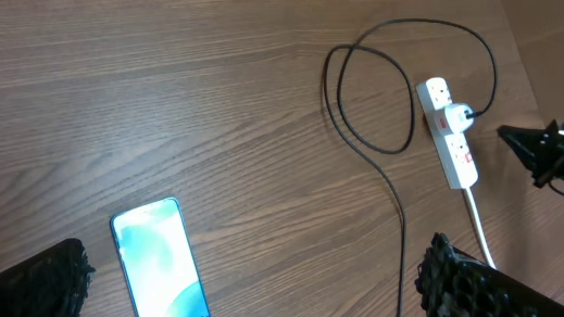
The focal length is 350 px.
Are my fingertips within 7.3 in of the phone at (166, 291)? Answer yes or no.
no
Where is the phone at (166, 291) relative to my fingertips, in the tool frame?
4.1 in left, 10.1 in down, 8.0 in forward
